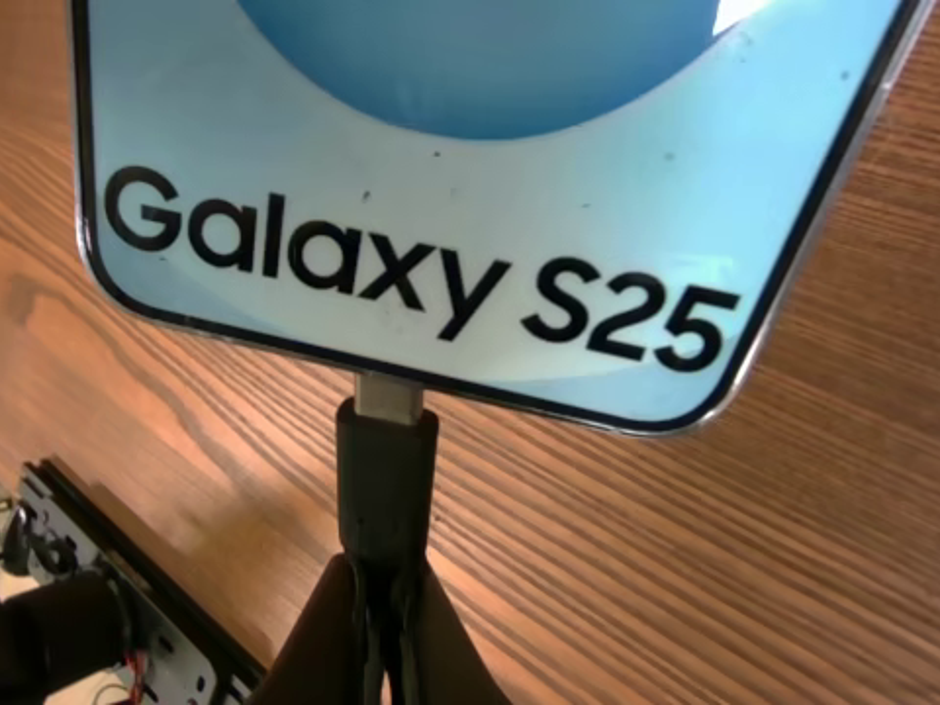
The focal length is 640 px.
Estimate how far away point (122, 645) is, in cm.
38.7
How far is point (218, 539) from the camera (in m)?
0.39
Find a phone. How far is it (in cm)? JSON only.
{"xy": [476, 196], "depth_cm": 5.5}
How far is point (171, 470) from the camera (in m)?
0.42
